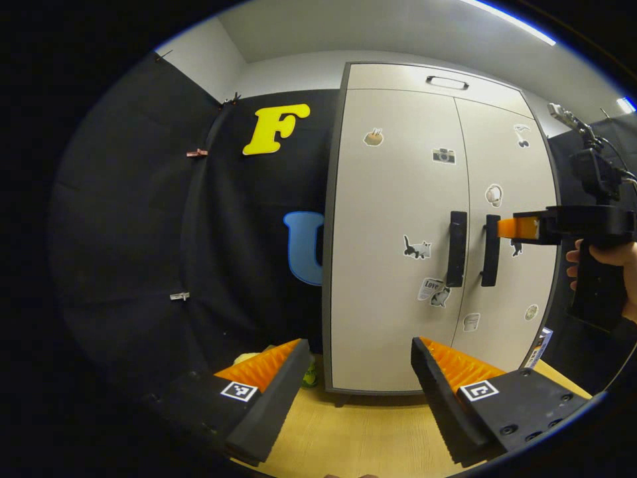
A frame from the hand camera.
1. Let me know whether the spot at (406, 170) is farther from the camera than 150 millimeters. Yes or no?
yes
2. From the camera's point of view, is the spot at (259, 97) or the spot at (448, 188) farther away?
the spot at (259, 97)
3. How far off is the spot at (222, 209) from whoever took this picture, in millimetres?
834 millimeters
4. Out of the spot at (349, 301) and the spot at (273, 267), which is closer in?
the spot at (349, 301)
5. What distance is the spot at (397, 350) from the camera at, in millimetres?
360 millimeters
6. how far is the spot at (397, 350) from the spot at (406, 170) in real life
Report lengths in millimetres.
410 millimeters
